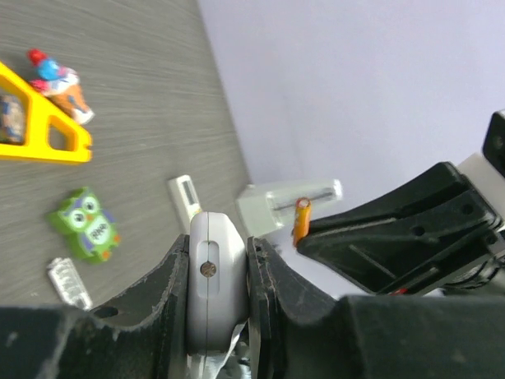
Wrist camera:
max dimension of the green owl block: 71 mm
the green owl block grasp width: 50 mm
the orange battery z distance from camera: 236 mm
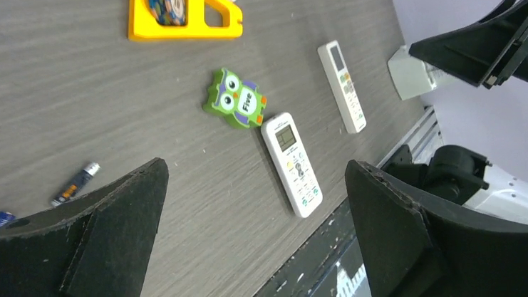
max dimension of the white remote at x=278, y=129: 132 mm
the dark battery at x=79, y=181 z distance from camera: 239 mm
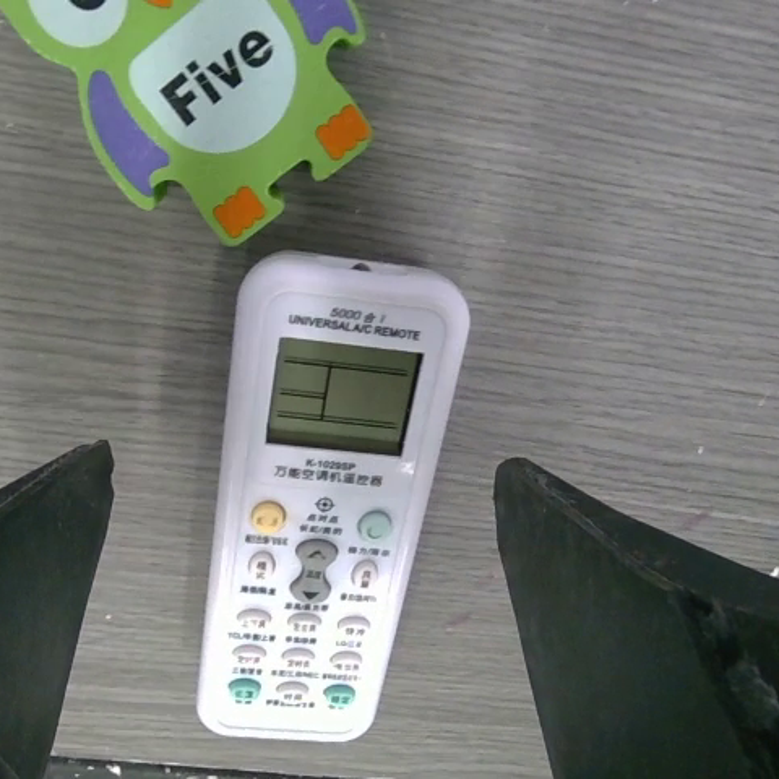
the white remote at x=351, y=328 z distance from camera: 146 mm
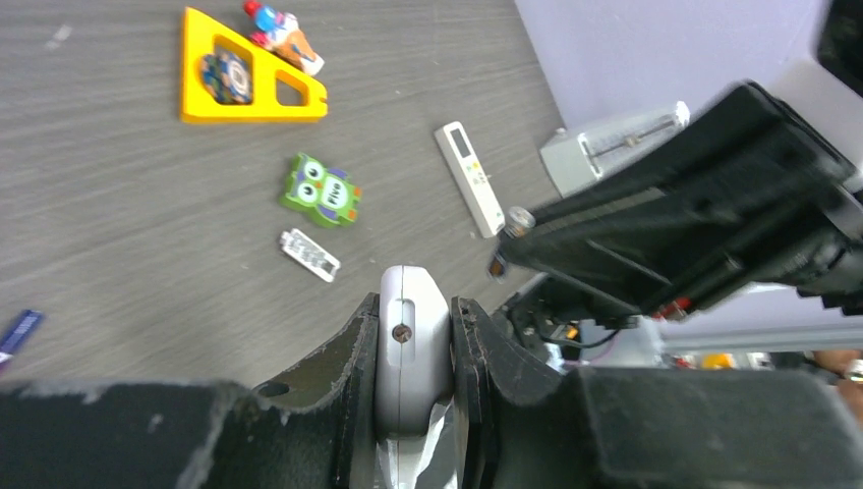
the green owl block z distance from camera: 399 mm
